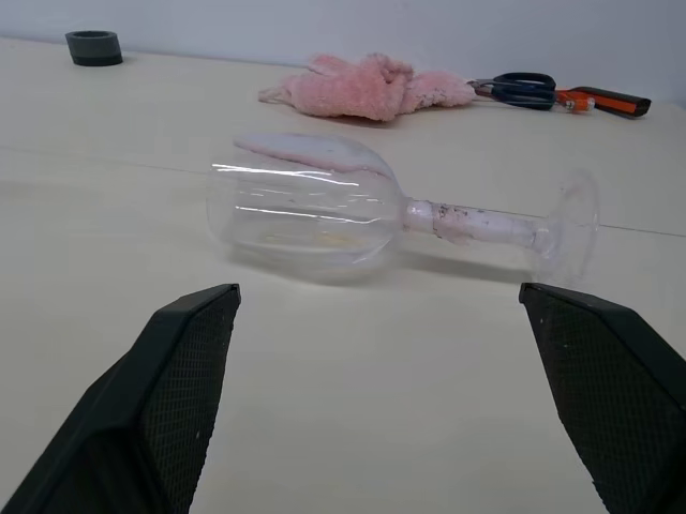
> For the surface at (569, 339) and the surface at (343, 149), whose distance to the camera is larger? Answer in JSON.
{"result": "surface at (343, 149)"}
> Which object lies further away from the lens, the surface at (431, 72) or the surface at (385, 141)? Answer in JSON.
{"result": "surface at (431, 72)"}
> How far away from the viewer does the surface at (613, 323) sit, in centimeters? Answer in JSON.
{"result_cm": 7.2}
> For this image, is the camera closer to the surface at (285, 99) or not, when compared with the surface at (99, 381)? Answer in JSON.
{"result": false}
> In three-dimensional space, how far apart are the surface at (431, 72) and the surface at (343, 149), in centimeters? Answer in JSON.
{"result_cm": 32.5}
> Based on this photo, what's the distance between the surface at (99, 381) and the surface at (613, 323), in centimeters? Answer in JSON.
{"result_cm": 8.4}
